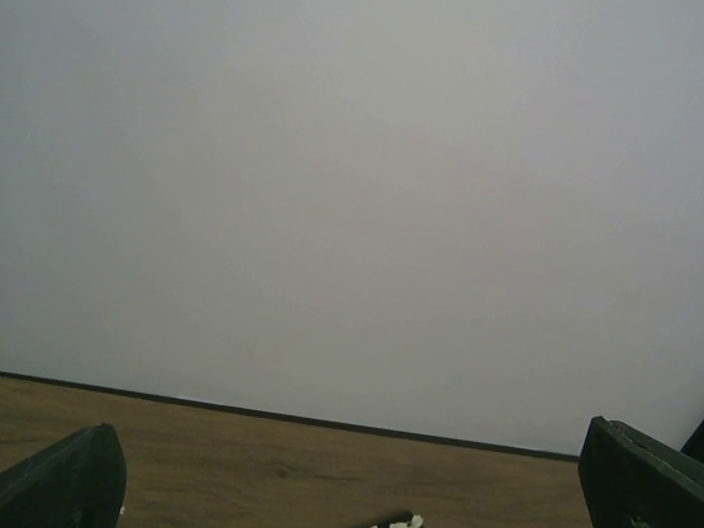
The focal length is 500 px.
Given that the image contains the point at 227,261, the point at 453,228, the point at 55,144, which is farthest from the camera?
the point at 453,228

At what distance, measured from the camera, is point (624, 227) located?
0.682 meters

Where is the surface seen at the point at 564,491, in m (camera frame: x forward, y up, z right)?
(0.717, -0.335, 0.311)

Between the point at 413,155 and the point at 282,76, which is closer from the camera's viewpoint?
the point at 282,76

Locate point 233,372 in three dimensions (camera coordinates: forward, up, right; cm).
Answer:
(65.3, -14.4, -15.7)

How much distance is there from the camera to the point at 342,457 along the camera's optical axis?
0.633 m

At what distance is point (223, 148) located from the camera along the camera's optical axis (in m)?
0.539

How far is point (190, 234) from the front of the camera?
1.867 feet

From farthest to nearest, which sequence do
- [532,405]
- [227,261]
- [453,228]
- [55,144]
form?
[532,405] → [453,228] → [227,261] → [55,144]

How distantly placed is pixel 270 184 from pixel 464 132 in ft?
0.766

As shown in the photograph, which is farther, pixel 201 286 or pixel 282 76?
pixel 201 286

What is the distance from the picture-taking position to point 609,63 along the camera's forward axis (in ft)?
1.916

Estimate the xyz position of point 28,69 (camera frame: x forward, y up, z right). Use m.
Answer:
(0.476, 0.188, -0.313)

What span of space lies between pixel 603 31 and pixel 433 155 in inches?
9.33

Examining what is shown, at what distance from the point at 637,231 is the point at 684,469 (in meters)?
0.714

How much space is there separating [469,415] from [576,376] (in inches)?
7.19

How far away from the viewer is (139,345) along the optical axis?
61.1 cm

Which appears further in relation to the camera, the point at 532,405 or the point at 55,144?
the point at 532,405

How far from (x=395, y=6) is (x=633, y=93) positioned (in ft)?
1.039

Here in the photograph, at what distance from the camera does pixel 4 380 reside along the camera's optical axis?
1.846 feet

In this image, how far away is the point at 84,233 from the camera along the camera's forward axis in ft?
1.792

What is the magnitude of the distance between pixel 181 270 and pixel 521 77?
0.453m

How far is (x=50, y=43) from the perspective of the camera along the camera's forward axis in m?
0.471
